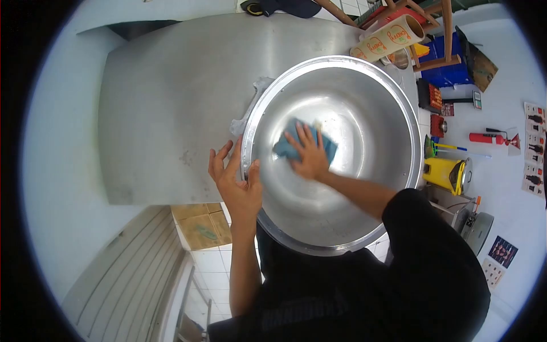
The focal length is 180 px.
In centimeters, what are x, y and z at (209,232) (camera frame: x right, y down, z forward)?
(-71.5, 56.0, 136.8)

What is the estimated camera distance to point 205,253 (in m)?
1.433

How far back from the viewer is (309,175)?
49.7 centimetres

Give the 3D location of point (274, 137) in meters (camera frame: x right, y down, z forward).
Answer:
(-0.046, -0.095, 0.502)

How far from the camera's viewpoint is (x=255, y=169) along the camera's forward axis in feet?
1.069

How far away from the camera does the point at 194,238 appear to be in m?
1.354

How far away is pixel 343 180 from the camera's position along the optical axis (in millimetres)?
485

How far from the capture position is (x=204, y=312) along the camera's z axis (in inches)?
65.24

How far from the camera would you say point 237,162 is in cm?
29.5

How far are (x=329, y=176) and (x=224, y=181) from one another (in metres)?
0.304

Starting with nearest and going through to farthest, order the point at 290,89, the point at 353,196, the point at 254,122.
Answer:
the point at 254,122, the point at 290,89, the point at 353,196

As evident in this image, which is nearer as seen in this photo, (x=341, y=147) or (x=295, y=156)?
(x=295, y=156)

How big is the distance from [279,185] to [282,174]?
0.119 feet

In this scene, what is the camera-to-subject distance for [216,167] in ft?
0.997

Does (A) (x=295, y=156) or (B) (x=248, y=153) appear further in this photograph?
(A) (x=295, y=156)

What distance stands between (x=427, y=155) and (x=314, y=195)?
200.2 centimetres

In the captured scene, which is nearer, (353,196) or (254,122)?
(254,122)

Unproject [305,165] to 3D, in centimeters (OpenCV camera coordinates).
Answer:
(4.5, -1.4, 50.1)

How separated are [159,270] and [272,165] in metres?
1.258

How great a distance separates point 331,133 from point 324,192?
8.89 inches

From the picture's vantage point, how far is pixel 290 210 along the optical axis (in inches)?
21.24

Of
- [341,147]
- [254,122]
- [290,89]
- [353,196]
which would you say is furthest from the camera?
[341,147]

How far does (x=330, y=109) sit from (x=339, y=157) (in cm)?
16.4
